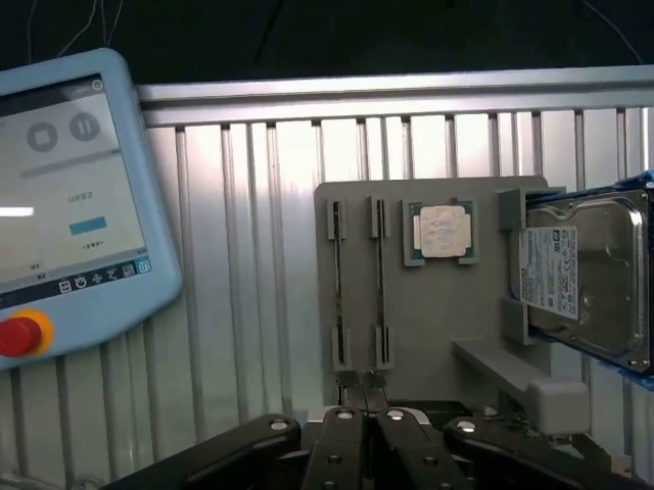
1. hey which is further back, the spot at (88, 33) or the blue teach pendant seen at (72, 195)
Tell me briefly.
The spot at (88, 33) is further.
2. How much more distant than the spot at (294, 454) is the spot at (427, 16)? Tell me briefly.
Just about 106.5cm.
3. Range to the spot at (331, 342)? Tell me briefly.
Close to 34.9cm.
4. What distance separates the spot at (432, 389) from the camera? Tell me briefly.
I'd estimate 35.6cm.
5. How far away from the viewer does the spot at (557, 161) sit? Tell me briefly.
I'd estimate 36.4cm.
6. Give me the depth of the spot at (237, 238). Tell me briefly.
Looks like 35.6cm.
7. If you stretched a string from the blue teach pendant seen at (72, 195) straight to the spot at (237, 238), how long would it be? Tell me briefly.
I'd say 13.5cm.
